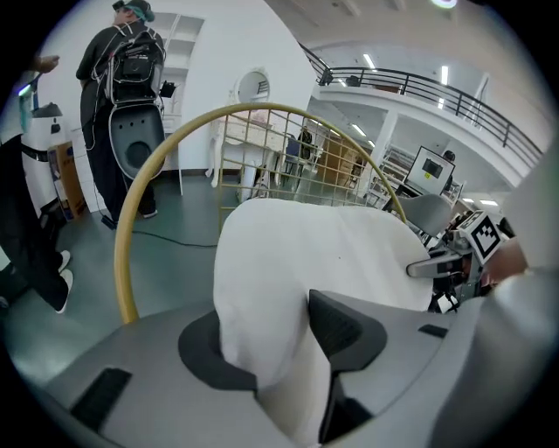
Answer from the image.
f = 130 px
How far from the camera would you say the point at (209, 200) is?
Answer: 45.7 in
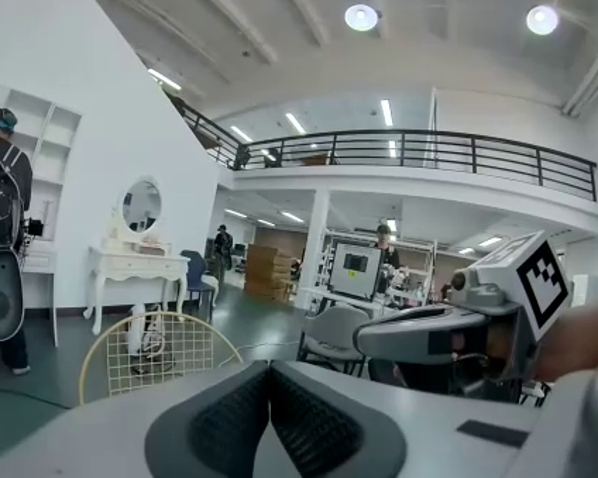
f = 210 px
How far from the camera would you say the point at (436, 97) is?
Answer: 144.1 in
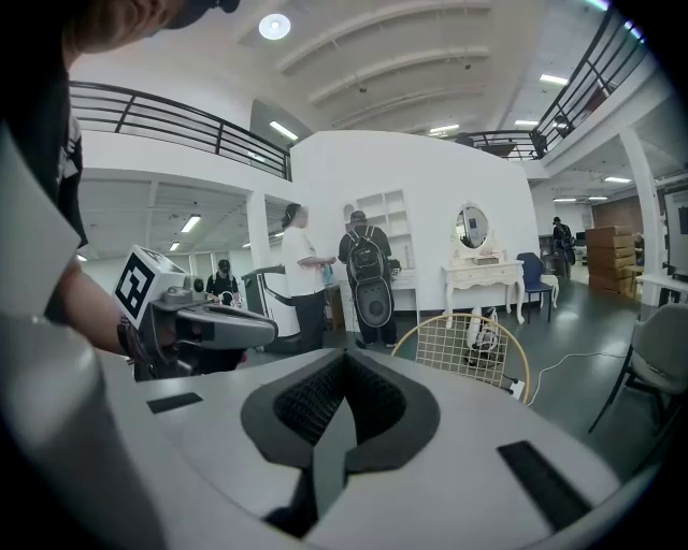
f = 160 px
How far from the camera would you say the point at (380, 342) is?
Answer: 70.5 in
